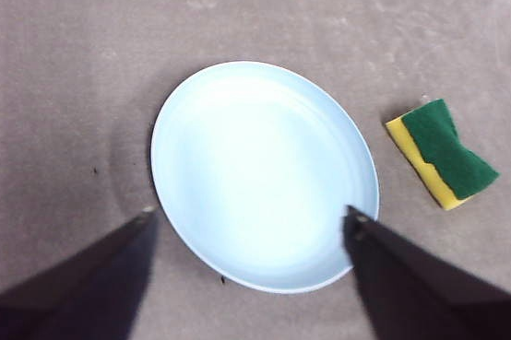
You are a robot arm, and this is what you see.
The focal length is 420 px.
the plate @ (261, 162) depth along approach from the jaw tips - 22.0 centimeters.
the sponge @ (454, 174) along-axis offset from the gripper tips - 25.9 centimeters.
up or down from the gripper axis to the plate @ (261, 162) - Down.
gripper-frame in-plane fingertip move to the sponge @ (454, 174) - Right: 19.9 centimeters, then down: 10.9 centimeters.
